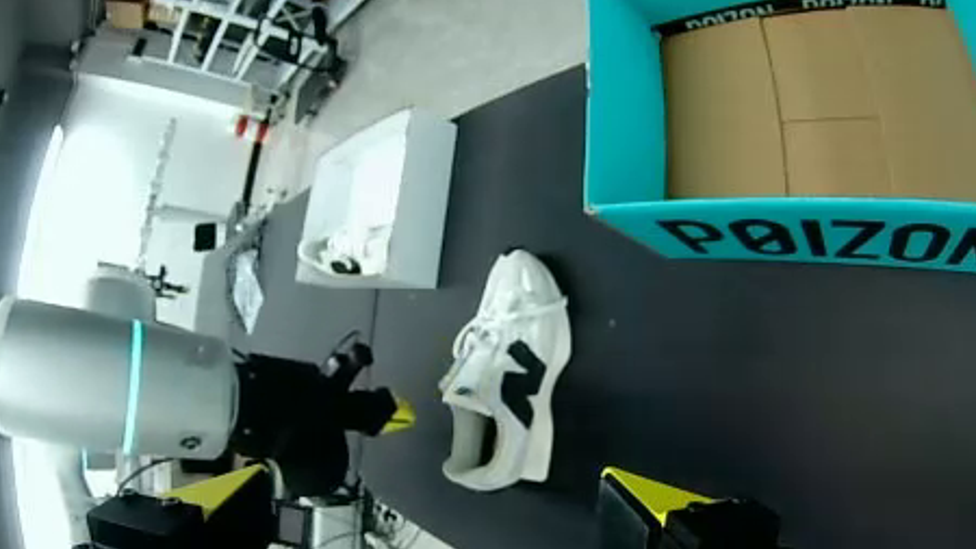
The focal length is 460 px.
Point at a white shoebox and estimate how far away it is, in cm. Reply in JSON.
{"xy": [406, 148], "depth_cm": 69.3}
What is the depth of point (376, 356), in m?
0.861
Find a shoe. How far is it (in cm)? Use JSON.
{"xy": [512, 346], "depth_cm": 50.6}
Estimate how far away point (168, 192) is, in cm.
431.2
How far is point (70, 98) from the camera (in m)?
3.459
